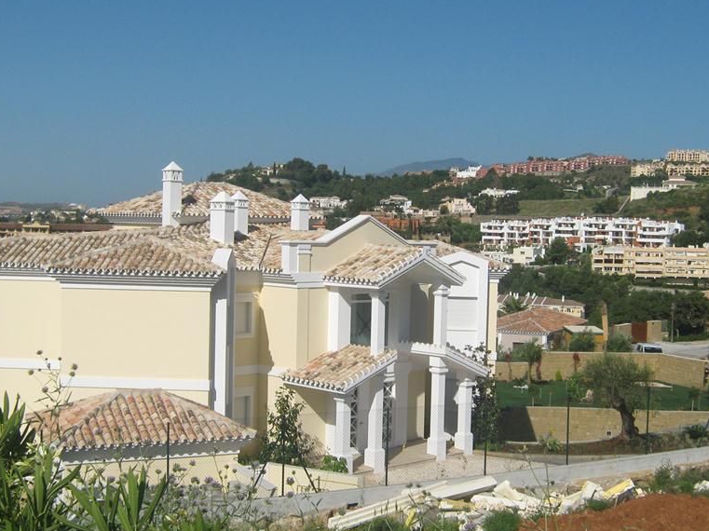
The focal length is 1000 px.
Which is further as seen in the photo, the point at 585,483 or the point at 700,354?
the point at 700,354

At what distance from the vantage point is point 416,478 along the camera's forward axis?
18.8 meters

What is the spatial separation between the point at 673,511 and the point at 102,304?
10.5 m

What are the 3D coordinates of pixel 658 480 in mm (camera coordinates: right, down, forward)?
(5146, 3639, 16840)

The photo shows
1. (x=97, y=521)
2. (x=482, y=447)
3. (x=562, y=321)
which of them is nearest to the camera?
(x=97, y=521)

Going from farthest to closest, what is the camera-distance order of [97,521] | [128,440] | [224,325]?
1. [224,325]
2. [128,440]
3. [97,521]

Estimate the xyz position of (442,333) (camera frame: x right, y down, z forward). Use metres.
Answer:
(1.91, 1.47, 21.74)

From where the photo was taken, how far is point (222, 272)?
59.5ft

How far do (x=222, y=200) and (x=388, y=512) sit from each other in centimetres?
966

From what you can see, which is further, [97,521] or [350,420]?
[350,420]

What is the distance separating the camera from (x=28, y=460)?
5.94 m

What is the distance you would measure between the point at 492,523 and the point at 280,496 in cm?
297

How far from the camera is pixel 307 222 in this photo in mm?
24117

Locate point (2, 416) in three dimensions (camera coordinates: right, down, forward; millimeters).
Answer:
(-2202, 947, 6256)

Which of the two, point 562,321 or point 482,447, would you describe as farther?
point 562,321

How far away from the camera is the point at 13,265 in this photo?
779 inches

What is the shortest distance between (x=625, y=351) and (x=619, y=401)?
21158mm

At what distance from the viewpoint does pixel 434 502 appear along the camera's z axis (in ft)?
42.5

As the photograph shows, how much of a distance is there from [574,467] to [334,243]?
6.91m

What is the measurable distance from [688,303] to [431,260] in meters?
45.3

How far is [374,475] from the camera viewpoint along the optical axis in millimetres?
18910

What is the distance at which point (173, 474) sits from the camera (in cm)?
1164

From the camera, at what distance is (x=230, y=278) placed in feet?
61.0
